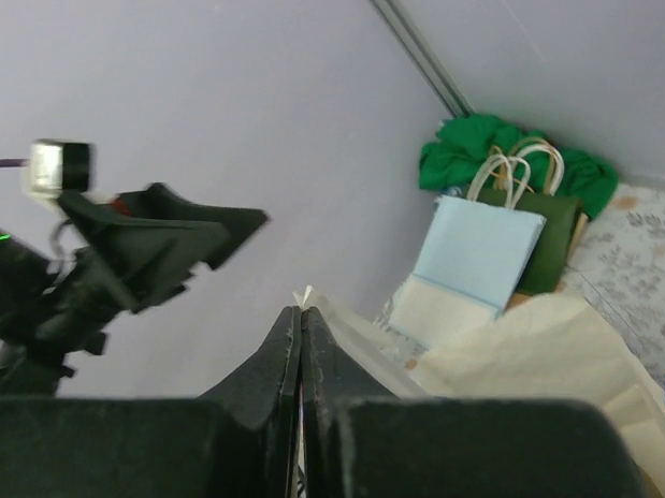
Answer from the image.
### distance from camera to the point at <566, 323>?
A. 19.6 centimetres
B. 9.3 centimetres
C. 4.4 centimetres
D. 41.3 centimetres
D. 41.3 centimetres

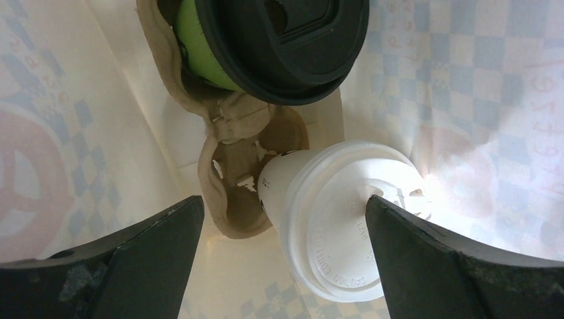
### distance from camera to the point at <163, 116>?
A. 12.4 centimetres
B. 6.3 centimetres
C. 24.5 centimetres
C. 24.5 centimetres

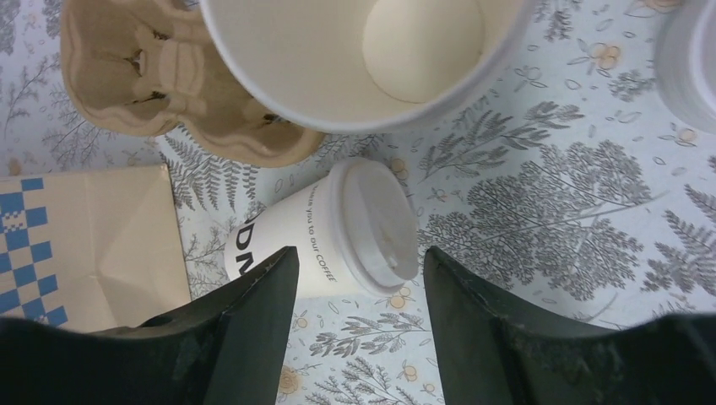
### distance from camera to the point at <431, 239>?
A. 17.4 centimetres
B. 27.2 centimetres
B. 27.2 centimetres

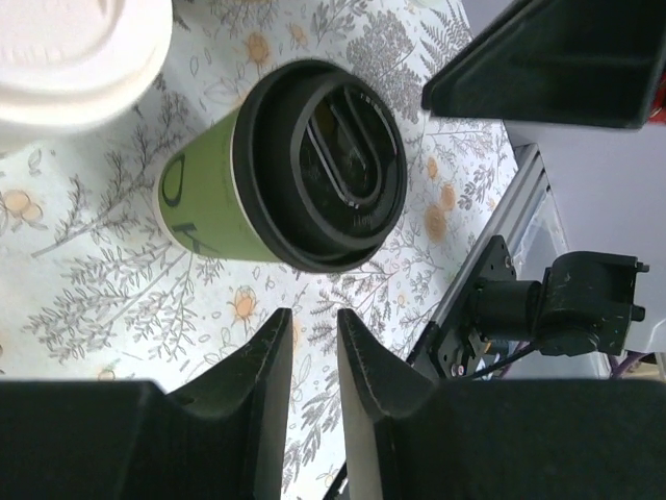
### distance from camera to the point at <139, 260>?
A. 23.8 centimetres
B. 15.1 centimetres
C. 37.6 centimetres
A. 23.8 centimetres

